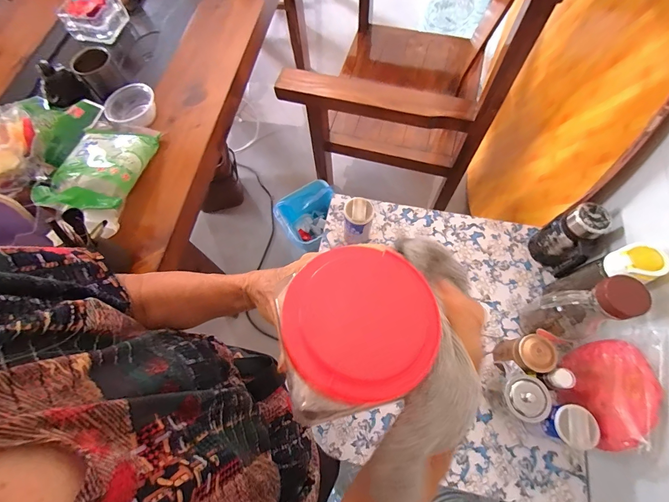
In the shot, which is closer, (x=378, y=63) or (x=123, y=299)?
(x=123, y=299)

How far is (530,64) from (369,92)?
588mm

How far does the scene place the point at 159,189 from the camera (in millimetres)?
714

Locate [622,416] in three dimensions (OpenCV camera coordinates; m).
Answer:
(0.453, 0.260, 0.505)

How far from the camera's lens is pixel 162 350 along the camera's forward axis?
0.30 metres

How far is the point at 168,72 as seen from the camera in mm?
849

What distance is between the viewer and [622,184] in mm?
632

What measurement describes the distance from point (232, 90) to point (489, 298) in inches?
31.26

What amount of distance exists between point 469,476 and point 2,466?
0.68m

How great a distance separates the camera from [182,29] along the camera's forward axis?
913 millimetres

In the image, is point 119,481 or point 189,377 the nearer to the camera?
point 119,481

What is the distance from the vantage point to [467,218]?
813 millimetres

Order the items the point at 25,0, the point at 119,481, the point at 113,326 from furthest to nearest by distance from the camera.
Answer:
the point at 25,0 > the point at 113,326 > the point at 119,481

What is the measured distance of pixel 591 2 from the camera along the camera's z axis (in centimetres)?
79.9

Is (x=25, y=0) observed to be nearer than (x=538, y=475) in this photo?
No

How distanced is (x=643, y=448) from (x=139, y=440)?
662mm

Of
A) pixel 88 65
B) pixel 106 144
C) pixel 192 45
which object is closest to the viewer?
pixel 106 144

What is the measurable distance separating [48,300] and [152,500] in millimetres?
160

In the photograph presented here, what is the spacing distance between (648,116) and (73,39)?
133.8cm

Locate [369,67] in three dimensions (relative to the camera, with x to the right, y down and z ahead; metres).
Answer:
(0.142, -0.746, 1.309)

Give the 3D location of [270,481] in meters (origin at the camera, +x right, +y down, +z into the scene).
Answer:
(-0.059, 0.213, 0.298)

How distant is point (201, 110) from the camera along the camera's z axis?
2.531ft

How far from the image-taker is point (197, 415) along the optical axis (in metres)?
0.27
